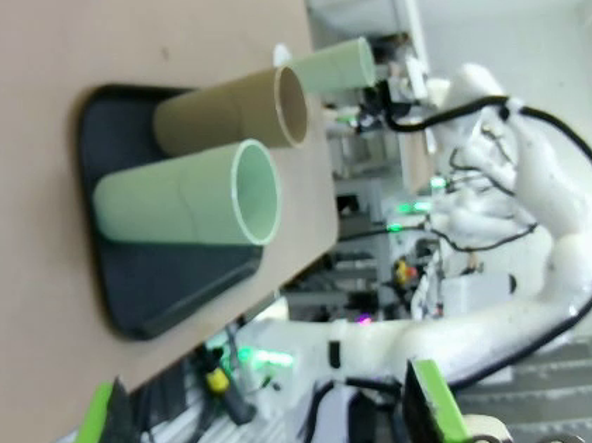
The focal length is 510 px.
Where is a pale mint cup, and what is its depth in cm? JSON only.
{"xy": [339, 68], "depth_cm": 83.6}
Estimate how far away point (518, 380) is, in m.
4.477
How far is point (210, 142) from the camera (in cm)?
53.8
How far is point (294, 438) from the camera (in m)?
1.182
